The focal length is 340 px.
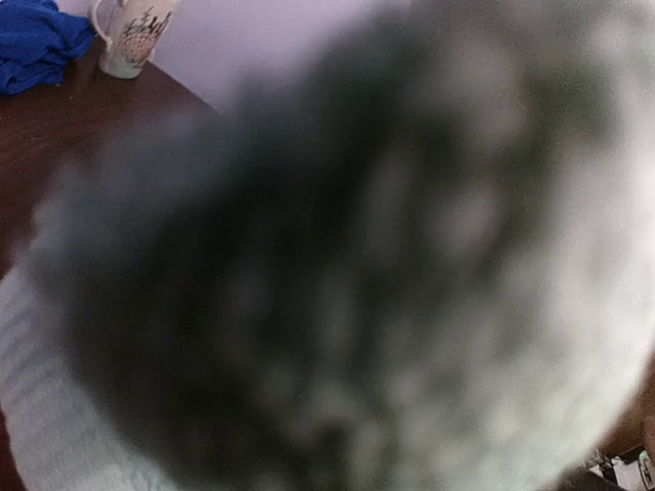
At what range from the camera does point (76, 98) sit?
310mm

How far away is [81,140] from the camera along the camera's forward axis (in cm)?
28.4

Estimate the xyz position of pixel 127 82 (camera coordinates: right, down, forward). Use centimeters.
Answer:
(-30.8, -25.6, 40.0)

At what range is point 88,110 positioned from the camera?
0.314 metres

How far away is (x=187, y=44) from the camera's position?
51.8 centimetres

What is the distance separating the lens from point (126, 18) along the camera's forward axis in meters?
0.326

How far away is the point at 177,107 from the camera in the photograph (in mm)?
440

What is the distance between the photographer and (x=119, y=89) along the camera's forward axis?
0.377m

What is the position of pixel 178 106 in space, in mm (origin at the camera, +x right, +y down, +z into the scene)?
(-235, -221, 444)

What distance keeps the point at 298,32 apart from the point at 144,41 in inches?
9.73

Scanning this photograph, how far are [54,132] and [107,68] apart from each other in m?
0.183

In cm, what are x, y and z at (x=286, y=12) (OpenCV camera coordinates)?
(-8.3, -40.3, 47.0)

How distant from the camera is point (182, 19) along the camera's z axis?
49.4 cm

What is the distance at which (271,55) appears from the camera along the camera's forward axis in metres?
0.514
